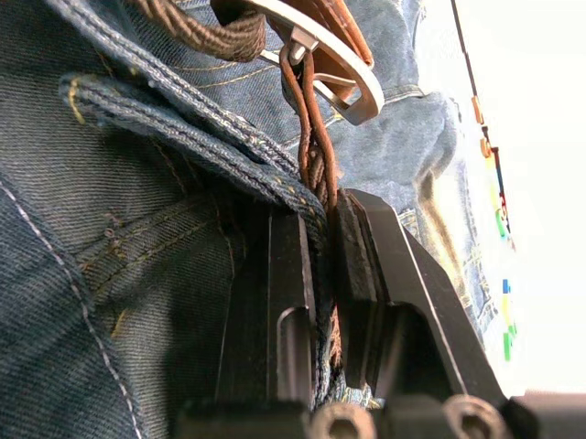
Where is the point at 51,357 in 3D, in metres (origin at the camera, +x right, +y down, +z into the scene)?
(-0.053, 0.030, 0.077)

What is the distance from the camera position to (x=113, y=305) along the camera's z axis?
0.09 m

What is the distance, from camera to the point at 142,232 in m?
0.10

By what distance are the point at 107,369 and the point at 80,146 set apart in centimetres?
5.5

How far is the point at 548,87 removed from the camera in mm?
554

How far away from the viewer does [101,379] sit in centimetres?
8.2

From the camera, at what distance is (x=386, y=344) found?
0.06 m

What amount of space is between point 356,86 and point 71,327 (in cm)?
9.2

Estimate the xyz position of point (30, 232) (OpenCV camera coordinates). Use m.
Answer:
(-0.060, 0.003, 0.080)

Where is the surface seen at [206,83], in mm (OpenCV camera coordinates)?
(-32, -49, 129)

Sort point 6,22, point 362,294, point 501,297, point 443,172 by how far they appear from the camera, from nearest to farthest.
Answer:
1. point 362,294
2. point 6,22
3. point 443,172
4. point 501,297

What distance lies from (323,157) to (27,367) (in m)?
0.08

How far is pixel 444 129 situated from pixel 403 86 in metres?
0.06

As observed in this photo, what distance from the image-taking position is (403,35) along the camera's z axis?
0.26 metres

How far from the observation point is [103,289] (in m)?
0.09

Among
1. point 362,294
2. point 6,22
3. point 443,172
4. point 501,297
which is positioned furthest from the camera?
point 501,297

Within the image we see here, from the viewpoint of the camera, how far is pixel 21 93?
83 mm

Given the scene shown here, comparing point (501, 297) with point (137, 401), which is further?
point (501, 297)

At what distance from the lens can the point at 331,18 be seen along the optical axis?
88 mm

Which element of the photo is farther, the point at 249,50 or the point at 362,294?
the point at 249,50

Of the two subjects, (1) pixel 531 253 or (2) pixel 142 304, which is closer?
(2) pixel 142 304

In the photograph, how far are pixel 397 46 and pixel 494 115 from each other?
43.9 cm

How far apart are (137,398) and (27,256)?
4.2 centimetres
